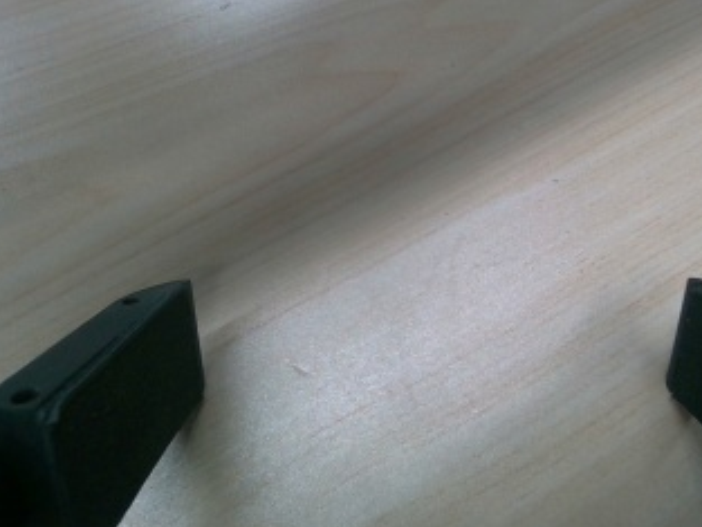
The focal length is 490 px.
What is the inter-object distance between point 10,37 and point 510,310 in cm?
18.6

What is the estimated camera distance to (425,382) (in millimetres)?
117

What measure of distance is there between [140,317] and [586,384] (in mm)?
99

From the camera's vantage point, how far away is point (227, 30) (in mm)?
171

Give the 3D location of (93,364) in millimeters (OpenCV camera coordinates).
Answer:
(-33, 13, 65)

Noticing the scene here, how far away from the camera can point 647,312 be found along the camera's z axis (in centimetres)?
12.2

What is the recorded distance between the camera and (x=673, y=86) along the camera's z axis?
15.5 centimetres

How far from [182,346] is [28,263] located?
2.78 inches

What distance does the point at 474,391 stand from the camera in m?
0.115

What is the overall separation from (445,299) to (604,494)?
5.7 cm

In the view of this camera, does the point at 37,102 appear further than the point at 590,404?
Yes

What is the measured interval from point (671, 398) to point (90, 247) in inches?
5.31

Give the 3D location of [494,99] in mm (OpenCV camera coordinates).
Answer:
(47, -53, 155)

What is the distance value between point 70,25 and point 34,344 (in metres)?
0.126

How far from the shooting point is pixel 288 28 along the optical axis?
172mm

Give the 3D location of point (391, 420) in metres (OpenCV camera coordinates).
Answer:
(0.010, 0.037, 0.113)

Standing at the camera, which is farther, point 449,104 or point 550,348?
point 449,104

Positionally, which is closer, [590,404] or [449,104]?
[590,404]

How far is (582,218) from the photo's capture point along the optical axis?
0.135 m

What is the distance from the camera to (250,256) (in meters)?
0.120

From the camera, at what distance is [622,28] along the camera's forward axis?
0.168 metres
